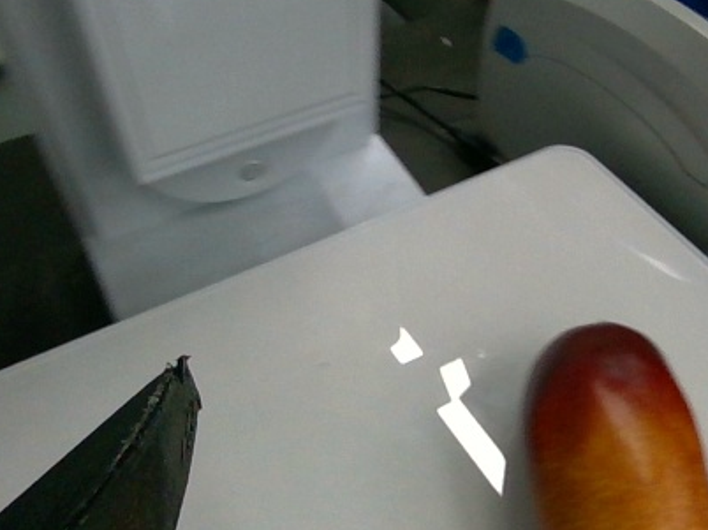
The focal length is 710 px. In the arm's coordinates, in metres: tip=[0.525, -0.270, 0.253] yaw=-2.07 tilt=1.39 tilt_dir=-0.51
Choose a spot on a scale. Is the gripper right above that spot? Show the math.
Scale: at (231, 41)
Where the gripper would land: below the image
Error right in the image ≈ -0.084 m
Error up in the image ≈ 0.221 m
Image right, in the arm's axes = (cos(yaw), sin(yaw)) = (cos(-2.07), sin(-2.07)) = (-0.479, -0.878)
Image up, in the arm's axes = (-sin(yaw), cos(yaw)) = (0.878, -0.479)
Move = error right × image right + error up × image up = -0.084 × (-0.479, -0.878) + 0.221 × (0.878, -0.479) = (0.234, -0.032) m
New position = tip + move = (0.525, -0.270) + (0.234, -0.032) = (0.759, -0.302) m
Length of the move = √(0.234² + (-0.032)²) = 0.236 m
Lined up (within 0.02 m)? 0.236 ≥ 0.02, so no
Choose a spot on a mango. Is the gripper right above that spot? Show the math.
Mango: at (619, 481)
Where the gripper would land: below the image
Error right in the image ≈ 0.059 m
Error up in the image ≈ 0.051 m
Image right, in the arm's axes = (cos(yaw), sin(yaw)) = (cos(-2.07), sin(-2.07)) = (-0.479, -0.878)
Image up, in the arm's axes = (-sin(yaw), cos(yaw)) = (0.878, -0.479)
Move = error right × image right + error up × image up = 0.059 × (-0.479, -0.878) + 0.051 × (0.878, -0.479) = (0.017, -0.076) m
New position = tip + move = (0.525, -0.270) + (0.017, -0.076) = (0.542, -0.346) m
Length of the move = √(0.017² + (-0.076)²) = 0.078 m
Lined up (within 0.02 m)? 0.078 ≥ 0.02, so no
